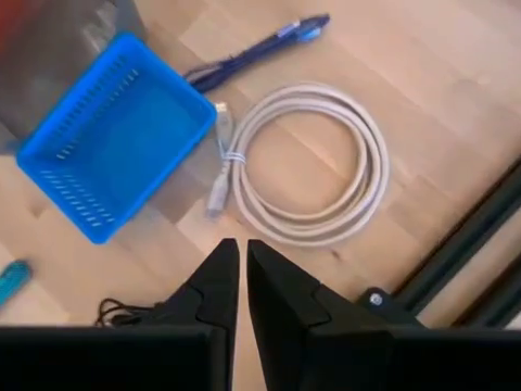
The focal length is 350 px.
Q1. Which side is the grey bin near (1, 79) on compared to the blue basket near (131, 118) in the image, right or left?
A1. Left.

Q2. If the gripper were moved 60 centimeters forward, would its fingertips stop short of the blue basket near (131, 118)? Answer yes or no.
A2. No.

